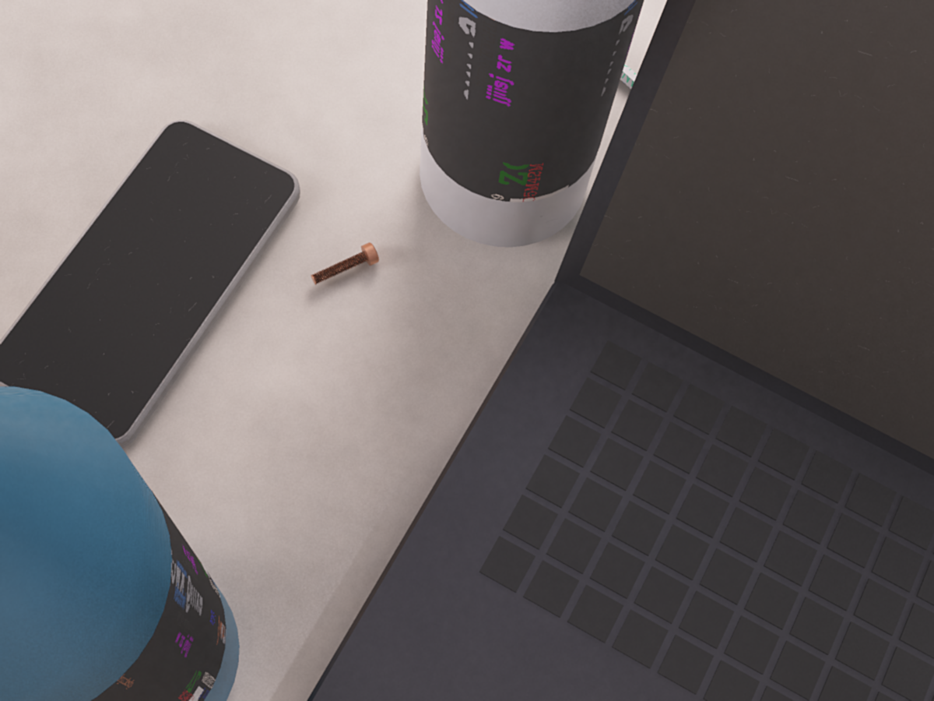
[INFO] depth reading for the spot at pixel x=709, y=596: 45.2 centimeters
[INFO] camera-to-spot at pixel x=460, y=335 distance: 50.0 centimeters
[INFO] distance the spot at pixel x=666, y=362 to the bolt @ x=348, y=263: 14.0 centimeters
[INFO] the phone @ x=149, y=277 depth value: 49.3 centimeters
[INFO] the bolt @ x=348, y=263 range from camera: 50.2 centimeters
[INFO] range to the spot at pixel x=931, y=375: 44.3 centimeters
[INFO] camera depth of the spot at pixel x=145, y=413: 47.1 centimeters
